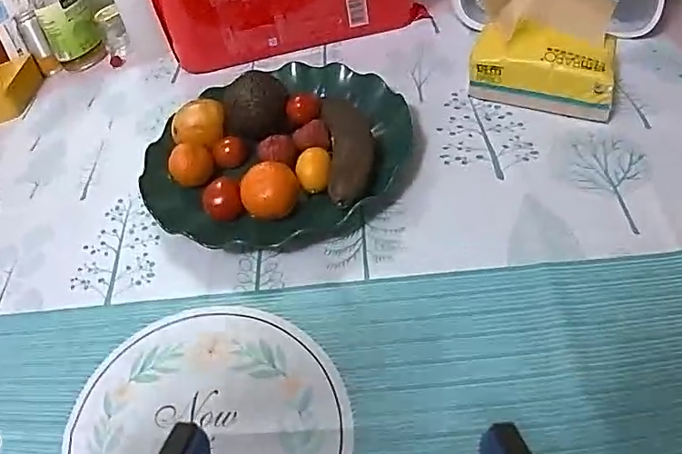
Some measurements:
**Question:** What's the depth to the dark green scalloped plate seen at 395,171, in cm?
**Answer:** 41.8 cm

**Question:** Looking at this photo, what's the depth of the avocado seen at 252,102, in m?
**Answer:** 0.456 m

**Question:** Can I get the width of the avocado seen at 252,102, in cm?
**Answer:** 5.5 cm

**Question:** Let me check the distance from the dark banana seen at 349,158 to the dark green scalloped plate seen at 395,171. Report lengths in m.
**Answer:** 0.037 m

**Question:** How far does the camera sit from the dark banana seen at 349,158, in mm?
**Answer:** 419 mm

